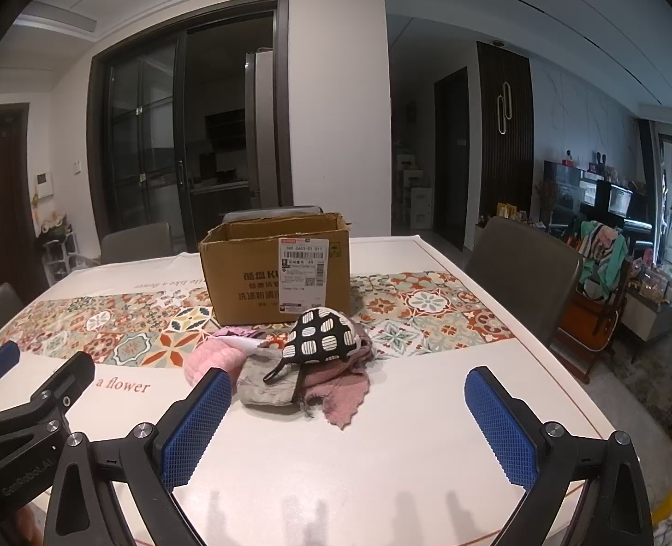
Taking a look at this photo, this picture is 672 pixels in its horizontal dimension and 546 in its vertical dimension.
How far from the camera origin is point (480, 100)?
2112 millimetres

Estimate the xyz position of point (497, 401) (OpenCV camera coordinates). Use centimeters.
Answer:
(5.3, 4.2, 7.5)

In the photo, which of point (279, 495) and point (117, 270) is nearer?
point (279, 495)

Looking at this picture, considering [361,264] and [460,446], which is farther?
[361,264]

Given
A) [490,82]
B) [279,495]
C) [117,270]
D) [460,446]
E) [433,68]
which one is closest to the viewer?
[279,495]

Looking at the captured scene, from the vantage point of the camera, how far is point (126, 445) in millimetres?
52

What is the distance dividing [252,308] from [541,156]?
3.214 metres

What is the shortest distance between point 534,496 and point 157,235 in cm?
115.5

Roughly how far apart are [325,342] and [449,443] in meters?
0.181

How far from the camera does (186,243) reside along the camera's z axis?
1.805 meters

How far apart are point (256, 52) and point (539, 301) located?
2.096m

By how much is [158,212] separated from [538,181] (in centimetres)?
352.0

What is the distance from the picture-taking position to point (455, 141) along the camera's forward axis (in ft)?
9.322

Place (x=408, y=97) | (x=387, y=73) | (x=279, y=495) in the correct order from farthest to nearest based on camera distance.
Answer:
(x=408, y=97)
(x=387, y=73)
(x=279, y=495)

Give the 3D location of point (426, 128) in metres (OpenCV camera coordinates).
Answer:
(1.220, -2.002, 3.425)

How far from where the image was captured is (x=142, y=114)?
142.8 cm

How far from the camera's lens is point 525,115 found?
6.862 ft

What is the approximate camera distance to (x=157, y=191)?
1.670 metres

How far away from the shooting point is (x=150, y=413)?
10.80 inches

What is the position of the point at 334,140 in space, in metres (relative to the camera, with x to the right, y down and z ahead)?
(-0.013, -0.771, 1.536)

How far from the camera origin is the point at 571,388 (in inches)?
10.33

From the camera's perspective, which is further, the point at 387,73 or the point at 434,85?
the point at 434,85

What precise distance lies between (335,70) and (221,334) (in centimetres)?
161.6
